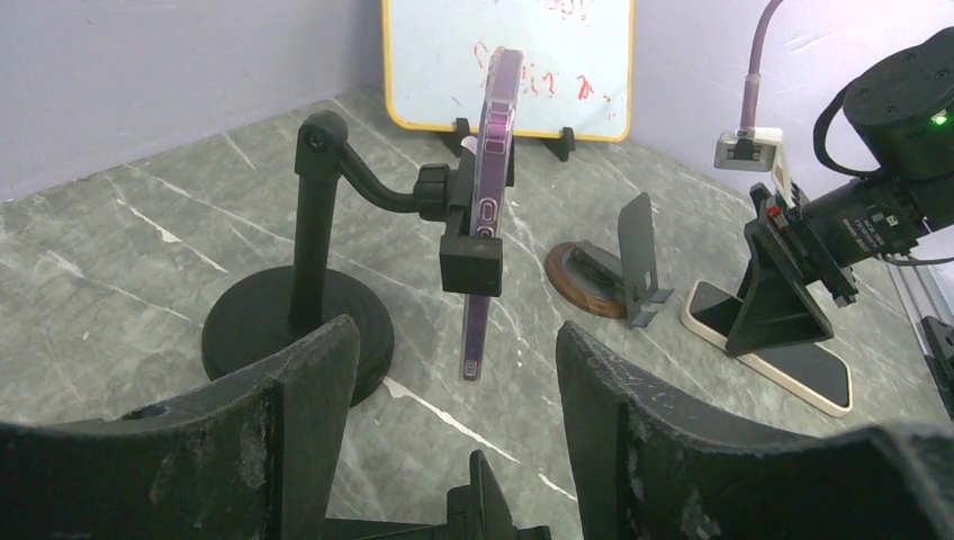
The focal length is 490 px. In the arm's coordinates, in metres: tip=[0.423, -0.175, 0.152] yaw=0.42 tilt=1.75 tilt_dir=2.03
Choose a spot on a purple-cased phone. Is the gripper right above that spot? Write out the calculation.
Purple-cased phone: at (495, 135)
Spot straight below the gripper: (389, 525)
Error right in the picture ~ 0.001 m
Error up in the picture ~ 0.041 m
Picture right, in the arm's axes = (cos(yaw), sin(yaw)) = (cos(0.42), sin(0.42)) = (0.913, 0.408)
Picture up, in the arm's axes = (-sin(yaw), cos(yaw)) = (-0.408, 0.913)
Move = error right * picture right + error up * picture up = 0.001 * (0.913, 0.408) + 0.041 * (-0.408, 0.913) = (-0.016, 0.038) m
Target = tip + move = (0.423, -0.175) + (-0.016, 0.038) = (0.407, -0.137) m
Distance to move = sqrt((-0.016)**2 + 0.038**2) = 0.041 m
Lined up (within 0.02 m)? 0.041 >= 0.02, so no
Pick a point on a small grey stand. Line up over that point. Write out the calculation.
Small grey stand: at (627, 270)
Spot straight below the gripper: (389, 525)
Error right in the picture ~ 0.158 m
Error up in the picture ~ 0.197 m
Picture right, in the arm's axes = (cos(yaw), sin(yaw)) = (cos(0.42), sin(0.42)) = (0.913, 0.408)
Picture up, in the arm's axes = (-sin(yaw), cos(yaw)) = (-0.408, 0.913)
Move = error right * picture right + error up * picture up = 0.158 * (0.913, 0.408) + 0.197 * (-0.408, 0.913) = (0.064, 0.244) m
Target = tip + move = (0.423, -0.175) + (0.064, 0.244) = (0.487, 0.069) m
Distance to move = sqrt(0.064**2 + 0.244**2) = 0.252 m
Already lined up (within 0.02 m)? 0.252 >= 0.02, so no
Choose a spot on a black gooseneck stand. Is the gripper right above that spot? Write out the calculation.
Black gooseneck stand: at (276, 306)
Spot straight below the gripper: (389, 525)
Error right in the picture ~ -0.089 m
Error up in the picture ~ 0.111 m
Picture right, in the arm's axes = (cos(yaw), sin(yaw)) = (cos(0.42), sin(0.42)) = (0.913, 0.408)
Picture up, in the arm's axes = (-sin(yaw), cos(yaw)) = (-0.408, 0.913)
Move = error right * picture right + error up * picture up = -0.089 * (0.913, 0.408) + 0.111 * (-0.408, 0.913) = (-0.127, 0.065) m
Target = tip + move = (0.423, -0.175) + (-0.127, 0.065) = (0.296, -0.110) m
Distance to move = sqrt((-0.127)**2 + 0.065**2) = 0.143 m
Lined up (within 0.02 m)? 0.143 >= 0.02, so no
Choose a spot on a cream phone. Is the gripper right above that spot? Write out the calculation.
Cream phone: at (803, 368)
Spot straight below the gripper: (389, 525)
Error right in the picture ~ 0.336 m
Error up in the picture ~ 0.164 m
Picture right, in the arm's axes = (cos(yaw), sin(yaw)) = (cos(0.42), sin(0.42)) = (0.913, 0.408)
Picture up, in the arm's axes = (-sin(yaw), cos(yaw)) = (-0.408, 0.913)
Move = error right * picture right + error up * picture up = 0.336 * (0.913, 0.408) + 0.164 * (-0.408, 0.913) = (0.240, 0.287) m
Target = tip + move = (0.423, -0.175) + (0.240, 0.287) = (0.663, 0.112) m
Distance to move = sqrt(0.240**2 + 0.287**2) = 0.374 m
Lined up (within 0.02 m)? 0.374 >= 0.02, so no
